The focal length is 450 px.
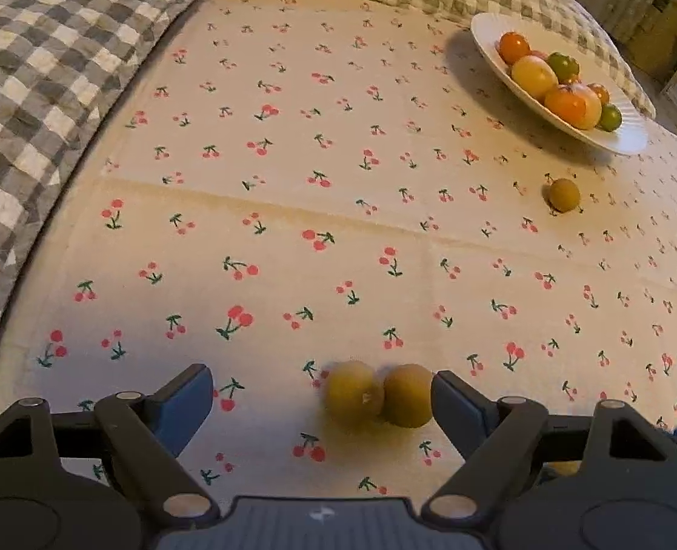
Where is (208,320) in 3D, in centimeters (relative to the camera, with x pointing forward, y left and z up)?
(20.3, 6.0, -2.1)

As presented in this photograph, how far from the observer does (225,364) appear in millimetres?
194

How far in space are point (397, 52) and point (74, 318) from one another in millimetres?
346

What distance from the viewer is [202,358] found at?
0.19 meters

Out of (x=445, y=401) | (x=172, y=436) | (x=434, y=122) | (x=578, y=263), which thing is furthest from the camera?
(x=434, y=122)

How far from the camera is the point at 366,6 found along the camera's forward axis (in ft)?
1.34

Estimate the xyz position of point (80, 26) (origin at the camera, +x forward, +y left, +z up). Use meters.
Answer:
(0.222, 0.163, 0.159)

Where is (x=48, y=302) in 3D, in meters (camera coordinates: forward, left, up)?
(0.183, 0.137, -0.013)

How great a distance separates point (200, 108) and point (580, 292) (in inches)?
11.24

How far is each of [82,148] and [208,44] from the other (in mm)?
155

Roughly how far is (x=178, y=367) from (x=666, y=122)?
217.9cm

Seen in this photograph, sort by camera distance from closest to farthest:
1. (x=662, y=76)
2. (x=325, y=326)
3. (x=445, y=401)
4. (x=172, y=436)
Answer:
(x=172, y=436), (x=445, y=401), (x=325, y=326), (x=662, y=76)

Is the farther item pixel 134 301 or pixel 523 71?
pixel 523 71

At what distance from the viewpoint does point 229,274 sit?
0.22 meters

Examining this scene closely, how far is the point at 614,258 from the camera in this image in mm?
309

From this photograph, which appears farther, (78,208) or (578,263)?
(578,263)

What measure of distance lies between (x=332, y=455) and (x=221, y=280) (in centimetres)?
9.8

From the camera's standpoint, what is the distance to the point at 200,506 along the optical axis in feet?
0.20

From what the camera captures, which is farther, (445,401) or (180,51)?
(180,51)

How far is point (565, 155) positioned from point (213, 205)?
0.31 m

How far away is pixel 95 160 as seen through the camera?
0.760 feet

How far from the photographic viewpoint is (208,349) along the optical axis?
0.20 m

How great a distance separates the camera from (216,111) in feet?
0.91
